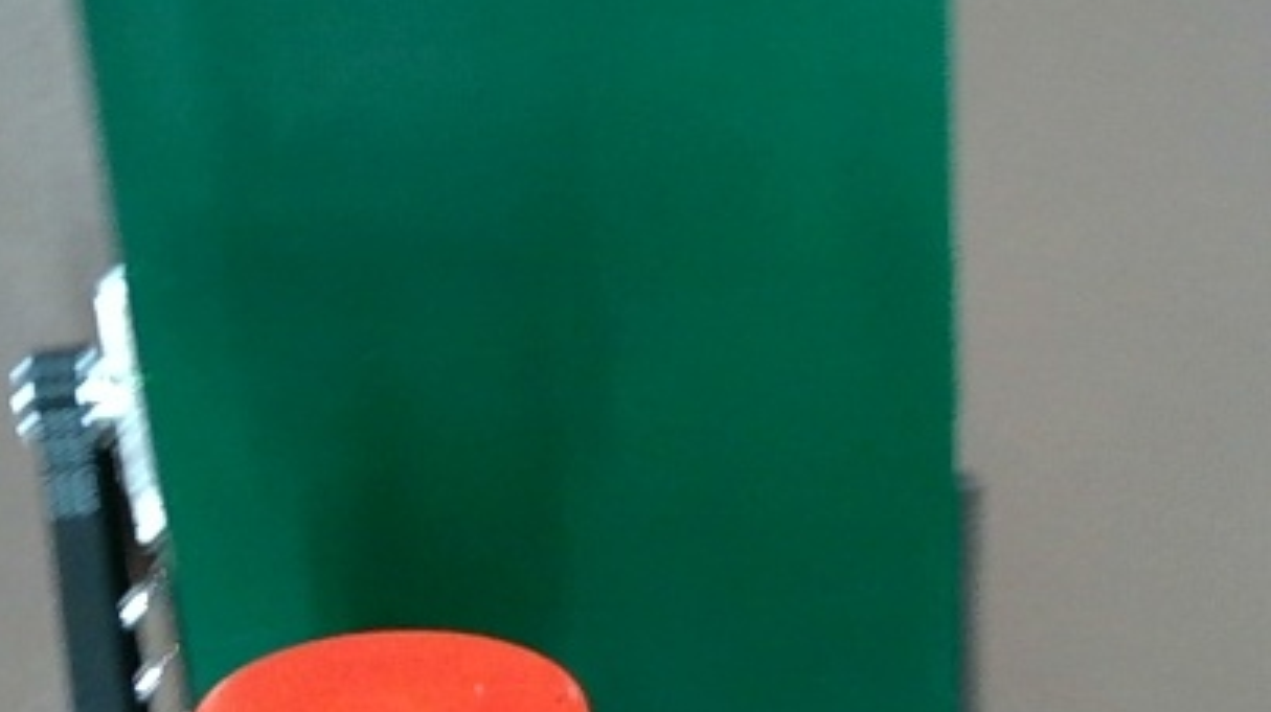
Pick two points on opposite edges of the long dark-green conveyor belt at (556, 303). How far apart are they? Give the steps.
True size ≈ 14.6 cm
Edges: (135, 313), (954, 295)
Apparent size = √((954 - 135)² + (313 - 295)²) = 819 px
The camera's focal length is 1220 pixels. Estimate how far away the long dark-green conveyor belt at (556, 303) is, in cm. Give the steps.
Depth = focal length · true size / apparent size = 1220 · 14.6 / 819 = 21.7 cm
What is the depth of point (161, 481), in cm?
21.4
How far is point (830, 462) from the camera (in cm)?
22.8
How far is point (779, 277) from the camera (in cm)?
21.8
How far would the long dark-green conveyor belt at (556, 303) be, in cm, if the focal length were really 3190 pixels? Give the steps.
Depth = focal length · true size / apparent size = 3190 · 14.6 / 819 = 56.9 cm
